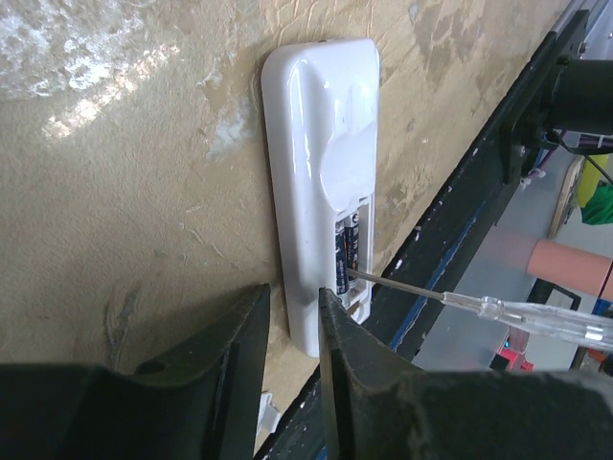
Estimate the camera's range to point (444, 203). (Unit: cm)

Maybe 26.4 centimeters.

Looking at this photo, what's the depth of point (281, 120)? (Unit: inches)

It's 4.4 inches away.

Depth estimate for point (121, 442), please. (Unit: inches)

The camera is 1.6 inches from point (121, 442).

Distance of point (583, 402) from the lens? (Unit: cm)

It's about 3.2 centimeters away.

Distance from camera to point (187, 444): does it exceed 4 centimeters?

yes

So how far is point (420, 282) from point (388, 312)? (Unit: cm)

They're about 4.1 centimeters apart.

